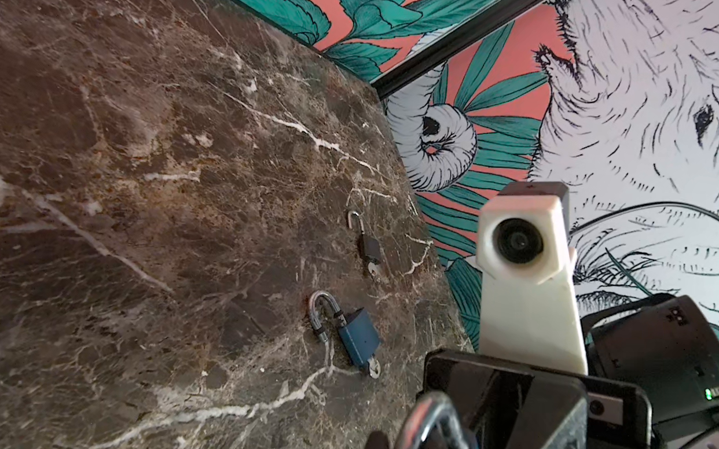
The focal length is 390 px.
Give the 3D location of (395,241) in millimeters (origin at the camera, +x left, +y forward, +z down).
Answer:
(-57, 572, 24)

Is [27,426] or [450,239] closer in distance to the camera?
[27,426]

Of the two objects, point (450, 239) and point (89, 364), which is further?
point (450, 239)

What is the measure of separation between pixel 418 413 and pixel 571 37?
75.6 cm

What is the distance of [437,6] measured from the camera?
2.140 feet

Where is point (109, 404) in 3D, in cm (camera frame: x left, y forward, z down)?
(12.2, 21.3, 8.5)

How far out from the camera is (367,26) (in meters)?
0.638

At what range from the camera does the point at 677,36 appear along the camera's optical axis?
0.574 m

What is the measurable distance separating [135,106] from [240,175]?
8.8 cm

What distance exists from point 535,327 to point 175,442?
7.98 inches

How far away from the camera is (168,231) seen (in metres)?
0.278

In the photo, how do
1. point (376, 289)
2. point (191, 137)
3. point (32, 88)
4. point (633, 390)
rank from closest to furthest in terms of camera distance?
point (633, 390)
point (32, 88)
point (191, 137)
point (376, 289)

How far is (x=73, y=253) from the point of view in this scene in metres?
0.227

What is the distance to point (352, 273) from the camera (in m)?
0.443

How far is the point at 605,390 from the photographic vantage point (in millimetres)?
148

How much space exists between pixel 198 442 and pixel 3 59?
22.3 cm

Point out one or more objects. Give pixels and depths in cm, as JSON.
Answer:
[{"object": "key", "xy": [356, 336], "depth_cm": 38.0}]

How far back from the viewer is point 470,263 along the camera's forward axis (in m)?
0.755
